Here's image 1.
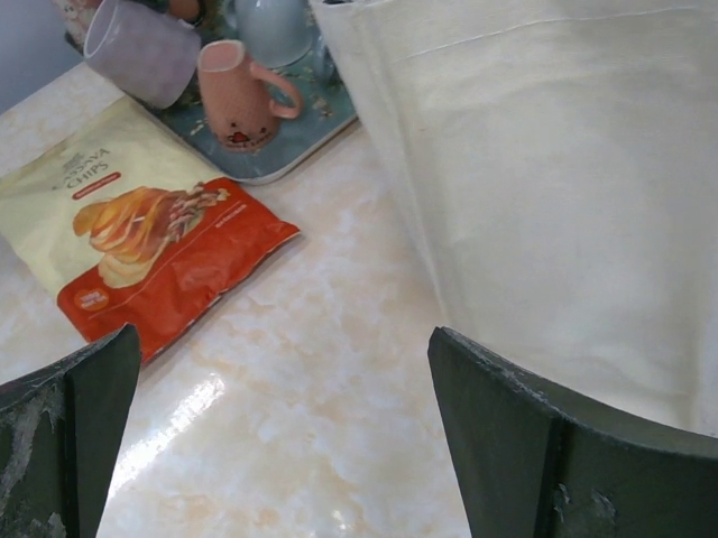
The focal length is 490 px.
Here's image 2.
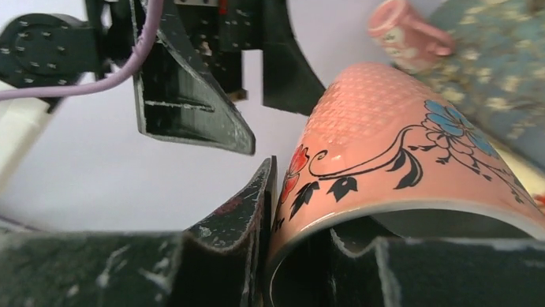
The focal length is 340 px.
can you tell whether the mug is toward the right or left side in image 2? right
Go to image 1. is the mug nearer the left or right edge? left
